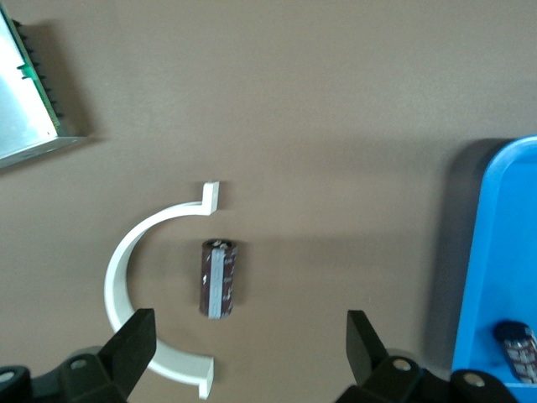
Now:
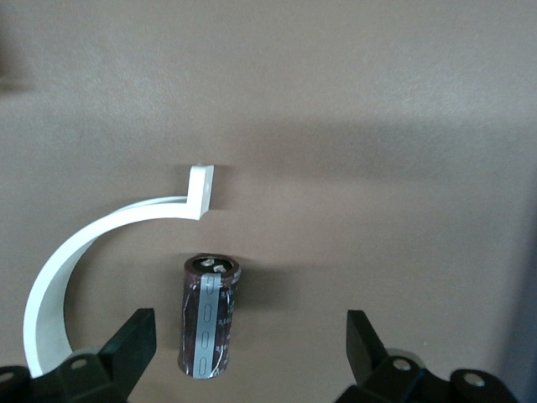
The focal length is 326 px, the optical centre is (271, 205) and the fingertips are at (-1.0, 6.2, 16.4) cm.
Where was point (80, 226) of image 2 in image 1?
[137, 223]
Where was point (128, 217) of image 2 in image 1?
[165, 216]
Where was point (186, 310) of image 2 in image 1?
[203, 273]
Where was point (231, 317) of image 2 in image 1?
[232, 276]
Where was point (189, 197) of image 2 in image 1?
[203, 202]
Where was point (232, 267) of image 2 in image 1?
[231, 245]
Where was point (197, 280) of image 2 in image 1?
[209, 254]
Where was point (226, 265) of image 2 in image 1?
[228, 244]
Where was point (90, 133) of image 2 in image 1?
[142, 164]
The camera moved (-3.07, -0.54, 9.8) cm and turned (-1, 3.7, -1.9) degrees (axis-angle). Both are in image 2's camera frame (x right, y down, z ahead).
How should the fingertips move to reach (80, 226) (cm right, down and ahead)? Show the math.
Same point in image 1: (137, 223)
Lens distortion: small
With the camera's turn undone = (137, 223) rotated by (1, -3.7, 1.9) degrees = (111, 213)
Shift in x = 111 - 80 = 31 px
Pixels from centre = 111 - 271 = -160 px
Depth = (focal length * move right - pixels from centre * move ahead) / shift = (326 * (-3.07) - (-160) * 9.8) / 31 = (-1000.82 - (-1568)) / 31 = 567.18 / 31 = 18.3 cm
Right of the camera = (x - centre x) * depth / focal length = (80 - 271) * 18.3 / 326 = -10.7 cm
Down from the camera = (y - centre y) * depth / focal length = (226 - 205) * 18.3 / 326 = 1.2 cm
Offset = (right, down, depth) - fingertips = (-10.7, 1.2, 18.3) - (-1.0, 6.2, 16.4) = (-9.7, -5.0, 1.9) cm
Between the fingers? no
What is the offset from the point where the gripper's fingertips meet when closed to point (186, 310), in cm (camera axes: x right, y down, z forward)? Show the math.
Same point in image 1: (203, 273)
Lens distortion: small
With the camera's turn undone = (203, 273) rotated by (1, -3.7, 1.9) degrees = (179, 265)
Shift in y = 265 - 310 = -45 px
Pixels from centre = 265 - 205 = 60 px
Depth = (focal length * move down - pixels from centre * move ahead) / shift = (326 * (-0.54) - 60 * 9.8) / (-45) = (-176.04 - 588) / (-45) = -764.04 / (-45) = 17.0 cm
Right of the camera = (x - centre x) * depth / focal length = (186 - 271) * 17.0 / 326 = -4.4 cm
Down from the camera = (y - centre y) * depth / focal length = (310 - 205) * 17.0 / 326 = 5.5 cm
Offset = (right, down, depth) - fingertips = (-4.4, 5.5, 17.0) - (-1.0, 6.2, 16.4) = (-3.4, -0.7, 0.6) cm
Between the fingers? maybe
